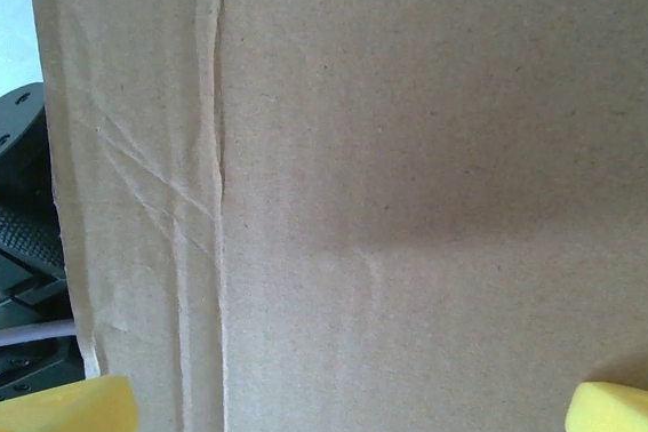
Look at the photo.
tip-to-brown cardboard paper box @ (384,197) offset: 0.6 cm to the right / 3.7 cm up / 2.2 cm forward.
